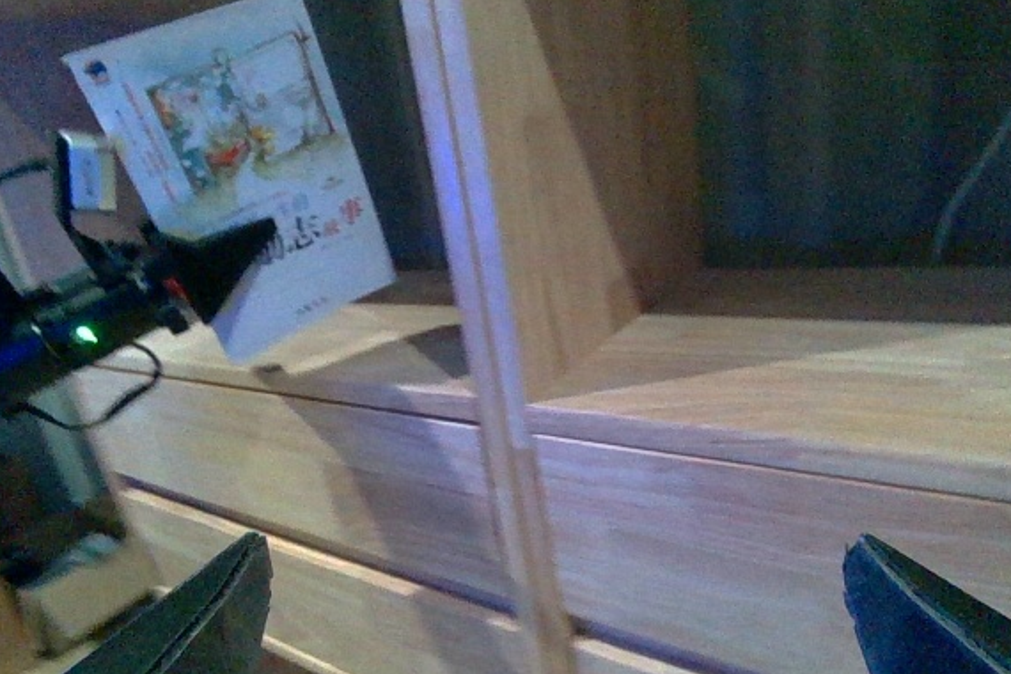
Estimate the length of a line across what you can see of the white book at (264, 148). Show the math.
Real size ≈ 13.7 cm
Edges: (148, 211), (340, 108)
Apparent size = √((340 − 148)² + (211 − 108)²) = 218 px
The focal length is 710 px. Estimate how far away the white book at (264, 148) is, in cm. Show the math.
Depth = focal length × real size / apparent size = 710 × 13.7 / 218 = 44.6 cm
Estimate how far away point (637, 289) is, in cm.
53.0
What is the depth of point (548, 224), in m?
0.42
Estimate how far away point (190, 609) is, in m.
0.08
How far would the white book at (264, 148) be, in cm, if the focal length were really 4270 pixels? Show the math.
Depth = focal length × real size / apparent size = 4270 × 13.7 / 218 = 268.3 cm
